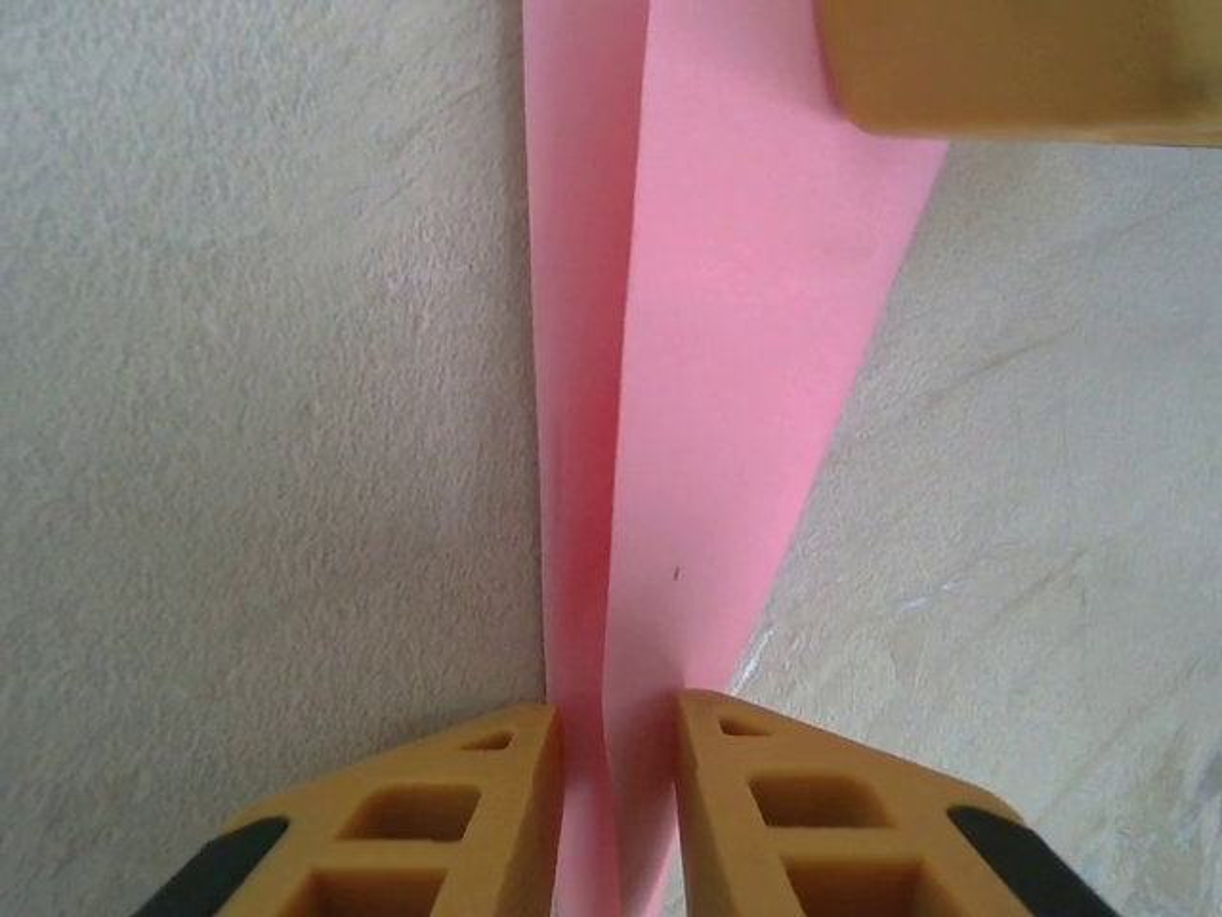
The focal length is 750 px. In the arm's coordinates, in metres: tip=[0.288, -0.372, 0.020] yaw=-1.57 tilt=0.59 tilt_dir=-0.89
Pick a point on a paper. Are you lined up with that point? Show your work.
Paper: at (724, 342)
Spot straight below the gripper: (609, 725)
Gap right in the image ≈ 0.013 m
Gap up in the image ≈ 0.048 m
Image right, in the arm's axes = (cos(yaw), sin(yaw)) = (cos(-1.57), sin(-1.57)) = (0.001, -1.000)
Image up, in the arm's axes = (-sin(yaw), cos(yaw)) = (1.000, 0.001)
Move = gap right × image right + gap up × image up = 0.013 × (0.001, -1.000) + 0.048 × (1.000, 0.001) = (0.048, -0.013) m
New position = tip + move = (0.288, -0.372) + (0.048, -0.013) = (0.336, -0.385) m
Distance to move = √(0.048² + (-0.013)²) = 0.050 m
Lined up (within 0.02 m)? 0.050 ≥ 0.02, so no
